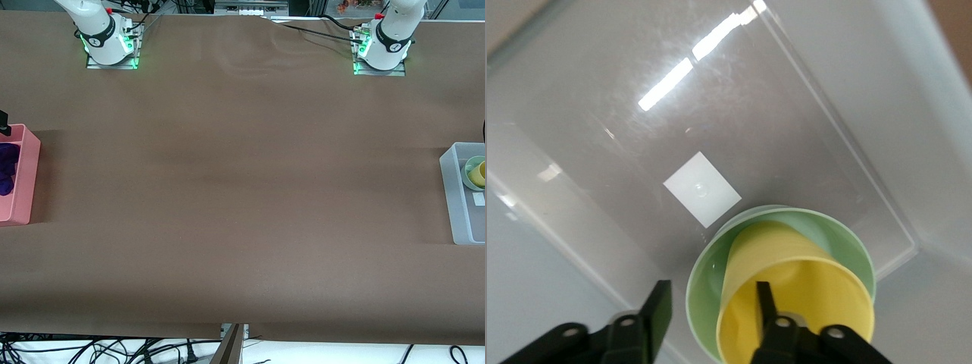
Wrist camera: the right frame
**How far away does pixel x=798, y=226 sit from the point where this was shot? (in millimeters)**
216 millimeters

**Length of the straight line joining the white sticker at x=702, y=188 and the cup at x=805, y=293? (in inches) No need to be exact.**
4 inches

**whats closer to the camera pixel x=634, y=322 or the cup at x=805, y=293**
Pixel x=634, y=322

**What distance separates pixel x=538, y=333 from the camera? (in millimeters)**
221 millimeters

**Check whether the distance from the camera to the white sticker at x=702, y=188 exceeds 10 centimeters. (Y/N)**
Y

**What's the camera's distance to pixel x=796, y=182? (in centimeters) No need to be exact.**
21 centimeters

